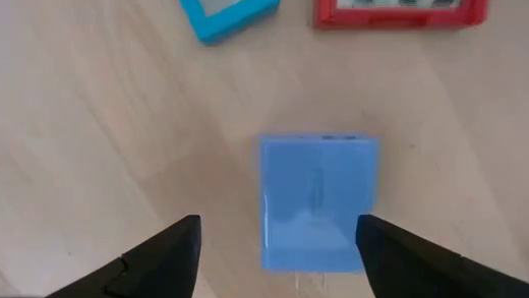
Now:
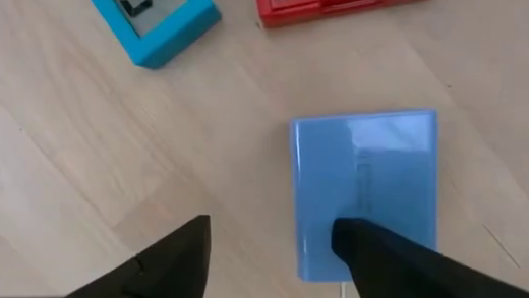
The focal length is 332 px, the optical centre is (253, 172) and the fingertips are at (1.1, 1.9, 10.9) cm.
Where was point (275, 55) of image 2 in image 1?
[317, 52]
